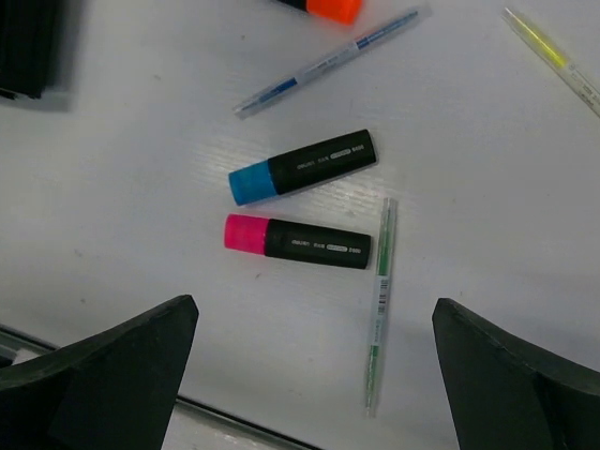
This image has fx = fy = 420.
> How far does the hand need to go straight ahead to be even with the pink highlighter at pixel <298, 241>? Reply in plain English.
Looking down the gripper's axis, the fingertips are behind the pink highlighter at pixel <298, 241> by 4.4 inches.
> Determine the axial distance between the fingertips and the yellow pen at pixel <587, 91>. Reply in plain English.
In the pointing direction, the distance still to close between the jaws and the yellow pen at pixel <587, 91> is 6.4 inches.
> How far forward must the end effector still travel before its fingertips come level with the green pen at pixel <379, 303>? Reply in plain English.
Depth-wise, along the approach, the green pen at pixel <379, 303> lies in front of the fingers by 3.1 inches.
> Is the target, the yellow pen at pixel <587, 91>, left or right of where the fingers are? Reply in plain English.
To reach the yellow pen at pixel <587, 91>, the hand has to go right.
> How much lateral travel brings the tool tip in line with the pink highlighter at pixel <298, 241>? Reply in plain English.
The off-center distance of the pink highlighter at pixel <298, 241> from the gripper centerline is 0.6 inches to the left.
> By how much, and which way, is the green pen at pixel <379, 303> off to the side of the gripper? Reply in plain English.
The left-right offset of the green pen at pixel <379, 303> with respect to the end effector is 1.6 inches to the right.
